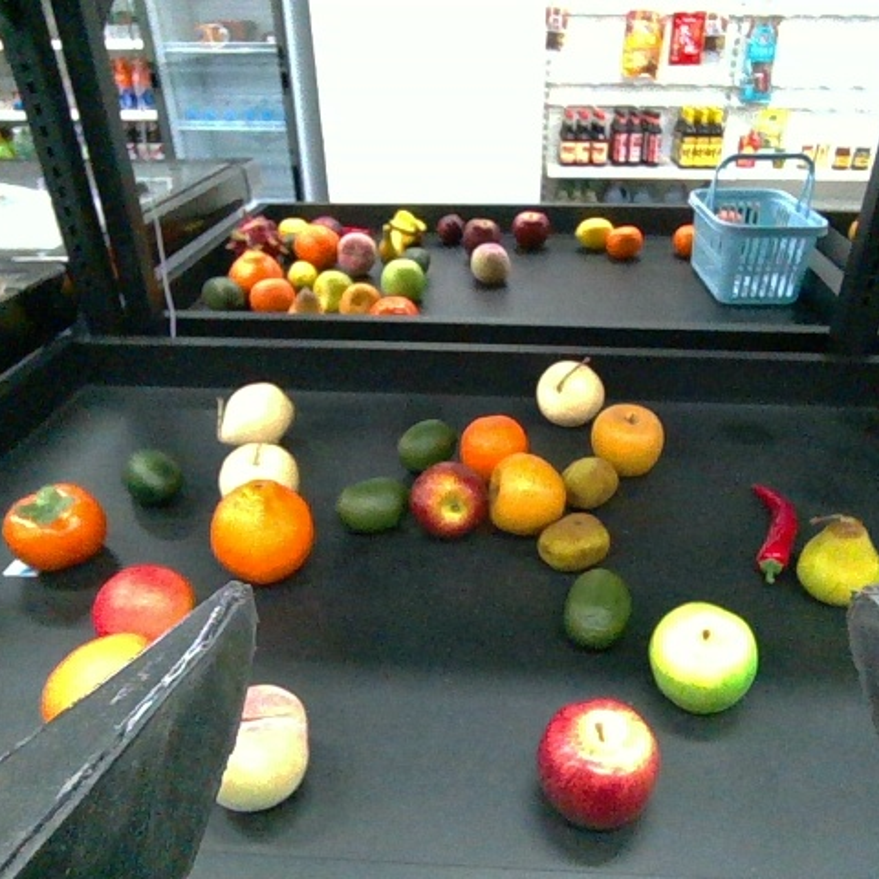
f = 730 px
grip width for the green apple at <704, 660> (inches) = 3.2
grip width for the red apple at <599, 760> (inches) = 3.3
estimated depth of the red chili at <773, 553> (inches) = 28.6
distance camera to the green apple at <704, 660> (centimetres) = 57.0
